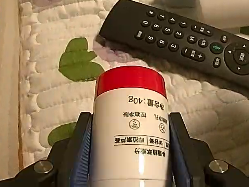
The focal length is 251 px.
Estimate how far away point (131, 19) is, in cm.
19.5
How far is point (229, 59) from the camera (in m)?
0.17
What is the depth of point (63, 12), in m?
0.22
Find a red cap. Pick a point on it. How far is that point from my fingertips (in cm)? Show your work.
Where the fingertips would meet: at (128, 121), depth ≈ 13.1 cm
Red cap: at (130, 79), depth ≈ 10.5 cm
Forward = object depth - fingertip depth = 10.5 - 13.1 = -2.6 cm
Right of the fingertips ≈ 0.1 cm
Down from the fingertips ≈ -2.5 cm
Distance = sqrt(forward^2 + right^2 + down^2) = sqrt((-2.6)^2 + 0.1^2 + (-2.5)^2) = 3.6 cm
